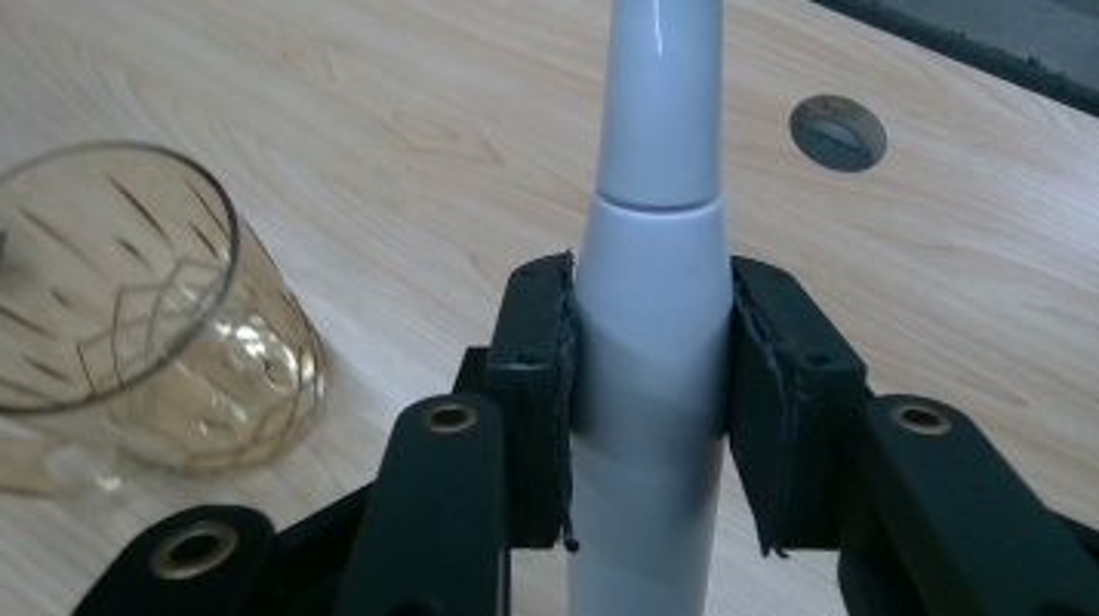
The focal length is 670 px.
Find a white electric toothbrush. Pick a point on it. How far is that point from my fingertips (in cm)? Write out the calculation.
Where the fingertips would meet: at (642, 319), depth ≈ 11.2 cm
White electric toothbrush: at (651, 287), depth ≈ 8.6 cm
Forward = object depth - fingertip depth = 8.6 - 11.2 = -2.6 cm
Right of the fingertips ≈ -0.1 cm
Down from the fingertips ≈ -0.6 cm
Total distance = √(forward² + right² + down²) = √((-2.6)² + (-0.1)² + (-0.6)²) = 2.7 cm
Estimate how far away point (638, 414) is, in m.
0.091
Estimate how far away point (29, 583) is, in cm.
22.0
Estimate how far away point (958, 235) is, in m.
0.310
